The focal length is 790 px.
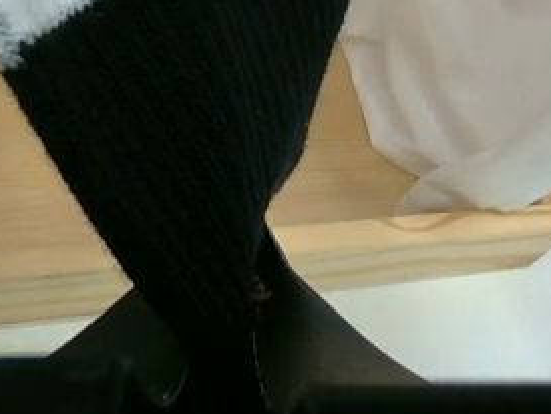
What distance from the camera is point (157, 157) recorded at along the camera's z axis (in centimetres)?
8.0

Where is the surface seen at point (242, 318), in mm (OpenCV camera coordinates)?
(-4, 13, 91)

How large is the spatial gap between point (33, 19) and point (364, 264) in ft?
1.239

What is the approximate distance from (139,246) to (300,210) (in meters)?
0.394

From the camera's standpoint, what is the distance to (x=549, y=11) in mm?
407

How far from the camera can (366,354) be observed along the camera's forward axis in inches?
3.27

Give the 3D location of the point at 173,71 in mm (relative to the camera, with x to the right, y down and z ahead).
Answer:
(-11, -14, 81)

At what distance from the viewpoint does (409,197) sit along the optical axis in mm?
475

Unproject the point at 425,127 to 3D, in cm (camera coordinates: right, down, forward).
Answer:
(9.2, -5.0, 49.0)

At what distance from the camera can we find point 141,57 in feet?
0.252

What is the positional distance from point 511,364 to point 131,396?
17.81 inches

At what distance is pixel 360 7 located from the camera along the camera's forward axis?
51.6 centimetres

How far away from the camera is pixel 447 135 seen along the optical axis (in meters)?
0.482

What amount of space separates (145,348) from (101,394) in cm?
4.6

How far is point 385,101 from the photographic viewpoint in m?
0.514

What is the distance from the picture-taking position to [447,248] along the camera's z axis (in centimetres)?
44.8

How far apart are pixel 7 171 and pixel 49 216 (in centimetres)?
3.6

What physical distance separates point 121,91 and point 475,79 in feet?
1.335
